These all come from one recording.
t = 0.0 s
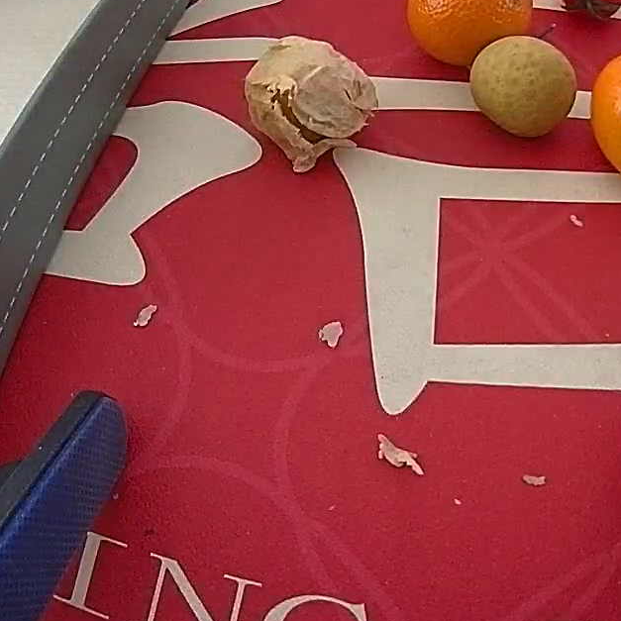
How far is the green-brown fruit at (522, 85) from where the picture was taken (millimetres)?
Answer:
Roughly 142 millimetres.
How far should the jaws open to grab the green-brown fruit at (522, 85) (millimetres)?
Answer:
27 millimetres wide.
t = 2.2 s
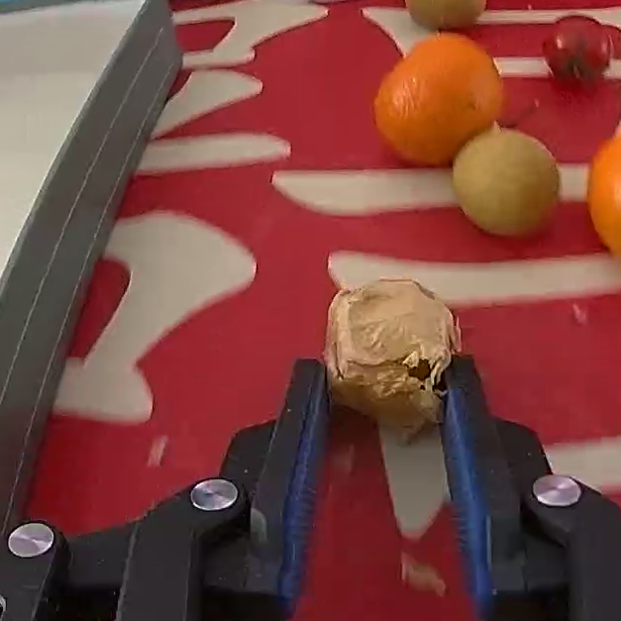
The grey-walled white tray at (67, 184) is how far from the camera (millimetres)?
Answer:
The camera is 135 millimetres from the grey-walled white tray at (67, 184).
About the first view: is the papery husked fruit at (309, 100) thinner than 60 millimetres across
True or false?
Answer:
true
